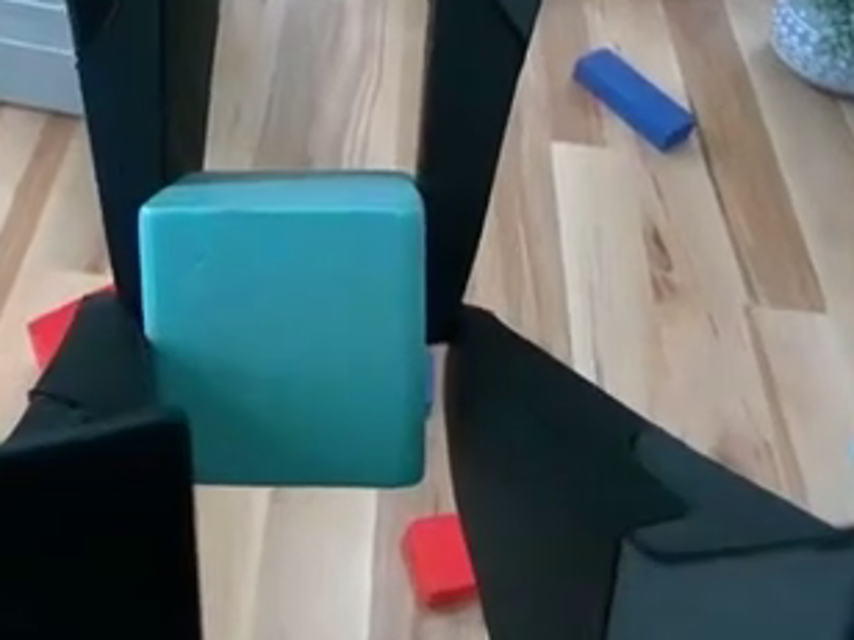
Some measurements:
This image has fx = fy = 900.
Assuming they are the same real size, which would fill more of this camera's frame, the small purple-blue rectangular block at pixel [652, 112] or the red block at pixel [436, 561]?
The red block
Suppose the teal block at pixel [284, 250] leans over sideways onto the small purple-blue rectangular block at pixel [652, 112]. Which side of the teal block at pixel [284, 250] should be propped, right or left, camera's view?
Right
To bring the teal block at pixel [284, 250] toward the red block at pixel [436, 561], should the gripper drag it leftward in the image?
No
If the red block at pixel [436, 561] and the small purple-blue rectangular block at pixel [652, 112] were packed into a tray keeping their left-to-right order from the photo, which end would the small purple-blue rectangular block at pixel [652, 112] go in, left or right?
Right
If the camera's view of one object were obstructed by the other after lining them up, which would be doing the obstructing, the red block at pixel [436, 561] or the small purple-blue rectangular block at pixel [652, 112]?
The red block
